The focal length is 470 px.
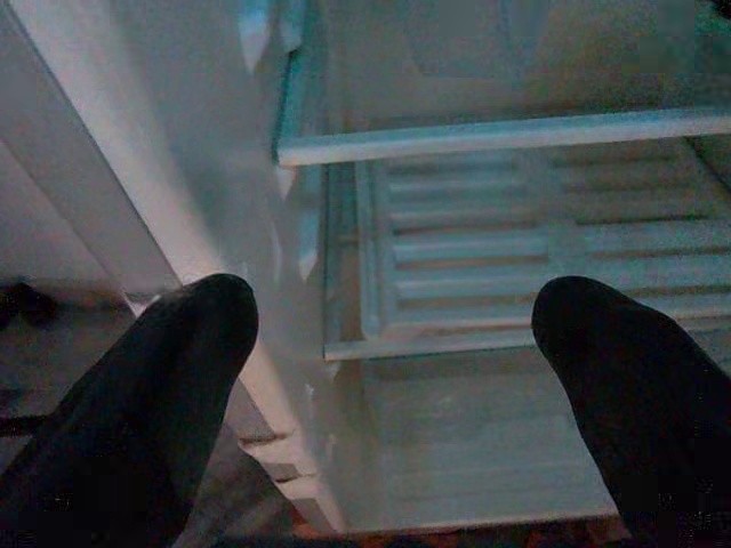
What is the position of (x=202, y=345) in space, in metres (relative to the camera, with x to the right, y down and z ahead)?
(-0.028, 0.012, 0.077)

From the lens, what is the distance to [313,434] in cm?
26.7

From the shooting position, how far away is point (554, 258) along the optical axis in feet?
1.061

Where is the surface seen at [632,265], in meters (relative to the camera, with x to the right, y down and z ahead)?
(0.183, -0.005, 0.317)

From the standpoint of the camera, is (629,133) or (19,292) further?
(19,292)

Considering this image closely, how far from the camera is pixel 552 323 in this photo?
0.097 m

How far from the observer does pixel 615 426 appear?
0.244 feet

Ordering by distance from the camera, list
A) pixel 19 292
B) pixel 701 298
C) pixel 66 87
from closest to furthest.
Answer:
pixel 66 87
pixel 701 298
pixel 19 292

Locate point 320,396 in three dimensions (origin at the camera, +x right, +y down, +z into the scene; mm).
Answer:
(-29, 77, 285)

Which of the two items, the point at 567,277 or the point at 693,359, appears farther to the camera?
the point at 567,277

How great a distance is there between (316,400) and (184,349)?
0.215 metres

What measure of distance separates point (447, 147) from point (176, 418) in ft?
0.518

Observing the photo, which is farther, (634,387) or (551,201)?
(551,201)

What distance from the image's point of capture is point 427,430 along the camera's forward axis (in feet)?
1.593

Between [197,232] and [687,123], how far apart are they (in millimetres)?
199

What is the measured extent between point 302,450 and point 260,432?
0.035 meters

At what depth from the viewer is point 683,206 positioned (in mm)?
351

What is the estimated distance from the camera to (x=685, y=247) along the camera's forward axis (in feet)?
1.070

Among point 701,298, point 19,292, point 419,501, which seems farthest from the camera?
point 19,292

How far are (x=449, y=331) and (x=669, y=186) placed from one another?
0.224m

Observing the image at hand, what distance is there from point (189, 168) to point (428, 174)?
281 millimetres

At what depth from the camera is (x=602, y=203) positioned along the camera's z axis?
13.87 inches

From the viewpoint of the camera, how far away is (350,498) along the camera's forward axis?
39.4 centimetres
